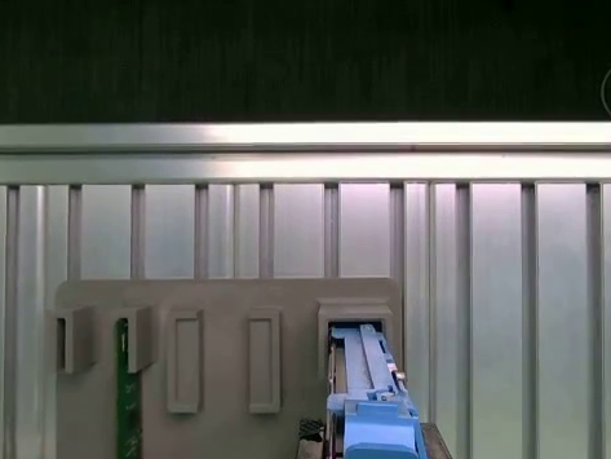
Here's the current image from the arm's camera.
Prompt: how far away is the spot at x=497, y=320 from the camera in this shot
I need it in centimeters. Round it. Just the number.
Response: 30

Prompt: how far away is the spot at x=226, y=73 from the camera in this shot
I need it in centimeters. Round it. Just the number.
Response: 109

Prompt: how far away is the spot at x=79, y=207 from the camera in this shot
I need it in centimeters. Round it. Just the number.
Response: 32

Prompt: how far away is the spot at x=44, y=132 from the camera in this shot
I need it in centimeters. Round it. Just the number.
Response: 32

Prompt: how far away is the spot at x=562, y=198 from the camera in this shot
I need it in centimeters. Round it. Just the number.
Response: 30

